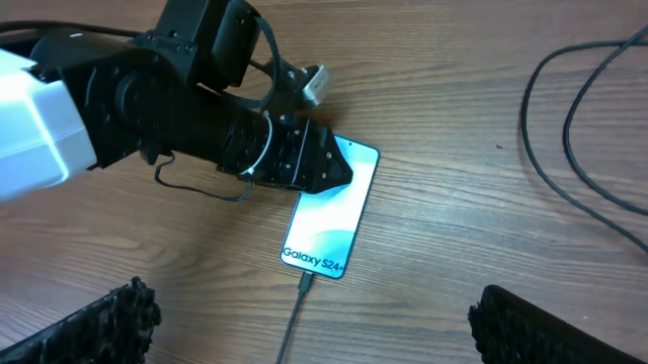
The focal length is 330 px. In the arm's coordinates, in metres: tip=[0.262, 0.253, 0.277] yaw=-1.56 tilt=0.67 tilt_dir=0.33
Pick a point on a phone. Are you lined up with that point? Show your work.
Phone: at (322, 229)
Where the gripper would land, going straight down: (385, 263)
Offset right in the image ≈ -0.072 m
Offset up in the image ≈ 0.039 m
Image right, in the arm's axes = (cos(yaw), sin(yaw)) = (cos(-1.56), sin(-1.56)) = (0.011, -1.000)
Image up, in the arm's axes = (-sin(yaw), cos(yaw)) = (1.000, 0.011)
Move = offset right * image right + offset up * image up = -0.072 * (0.011, -1.000) + 0.039 * (1.000, 0.011) = (0.038, 0.072) m
Target = tip + move = (0.262, 0.253) + (0.038, 0.072) = (0.300, 0.325) m
Length of the move = sqrt(0.038^2 + 0.072^2) = 0.081 m
Lined up (within 0.02 m)? 0.081 >= 0.02, so no
